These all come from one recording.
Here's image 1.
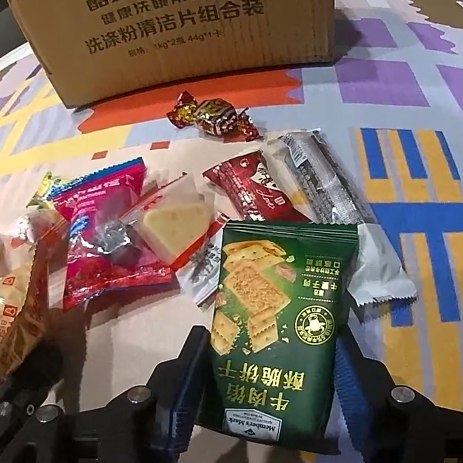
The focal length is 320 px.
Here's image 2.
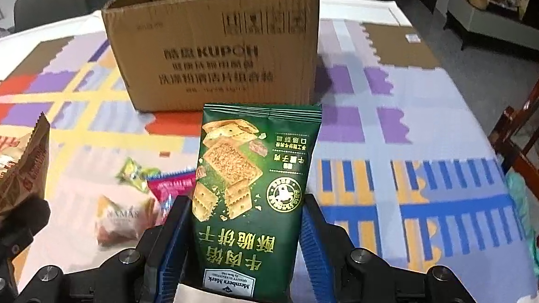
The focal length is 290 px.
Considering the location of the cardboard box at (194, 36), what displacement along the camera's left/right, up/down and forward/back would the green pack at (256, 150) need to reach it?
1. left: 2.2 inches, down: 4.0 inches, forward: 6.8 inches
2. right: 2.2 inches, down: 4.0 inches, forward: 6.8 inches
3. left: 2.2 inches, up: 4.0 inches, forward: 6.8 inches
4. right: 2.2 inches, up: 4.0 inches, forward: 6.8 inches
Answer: 3. left: 2.2 inches, up: 4.0 inches, forward: 6.8 inches
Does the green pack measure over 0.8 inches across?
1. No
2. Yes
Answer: 2. Yes
